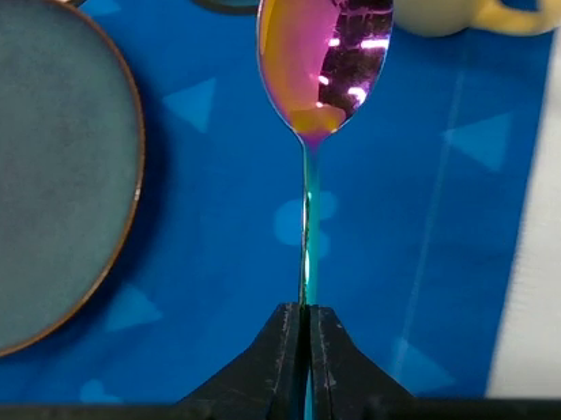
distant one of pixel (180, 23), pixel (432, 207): Pixel (180, 23).
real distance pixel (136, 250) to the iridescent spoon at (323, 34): 0.20 m.
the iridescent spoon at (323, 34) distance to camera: 0.13 m.
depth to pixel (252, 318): 0.28 m.
